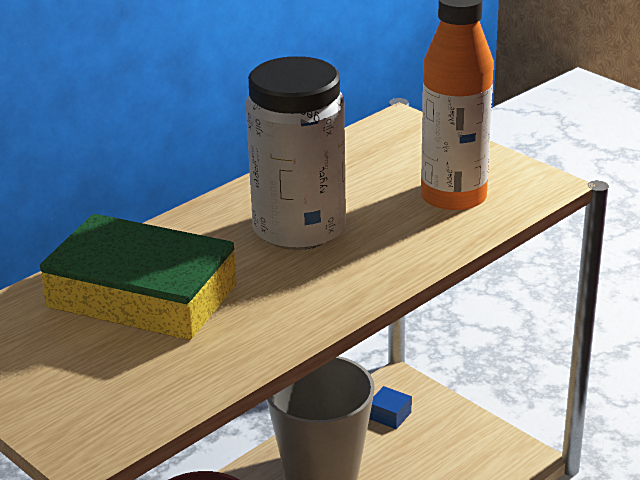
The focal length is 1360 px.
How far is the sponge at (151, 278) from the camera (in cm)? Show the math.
Physical size ~ 11.8 cm
Opposite edges: (47, 257), (227, 294)
Size in the image = sqrt((227 - 47)**2 + (294 - 257)**2) = 184 px
Distance = focal length * physical size / size in the image = 1360 * 11.8 / 184 = 87.2 cm
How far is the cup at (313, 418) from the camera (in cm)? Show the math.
Physical size ~ 7.7 cm
Opposite edges: (271, 418), (368, 418)
Size in the image = 368 - 271 = 97 px
Distance = focal length * physical size / size in the image = 1360 * 7.7 / 97 = 108.0 cm
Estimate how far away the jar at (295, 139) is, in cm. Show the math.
Physical size ~ 13.1 cm
Opposite edges: (294, 56), (297, 249)
Size in the image = sqrt((297 - 294)**2 + (249 - 56)**2) = 193 px
Distance = focal length * physical size / size in the image = 1360 * 13.1 / 193 = 92.3 cm
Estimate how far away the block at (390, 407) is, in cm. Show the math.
Physical size ~ 3.1 cm
Opposite edges: (385, 424), (397, 391)
Size in the image = sqrt((397 - 385)**2 + (424 - 391)**2) = 35 px
Distance = focal length * physical size / size in the image = 1360 * 3.1 / 35 = 120.5 cm
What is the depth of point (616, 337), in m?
1.314
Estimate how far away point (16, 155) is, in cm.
144.1
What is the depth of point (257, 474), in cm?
114.2
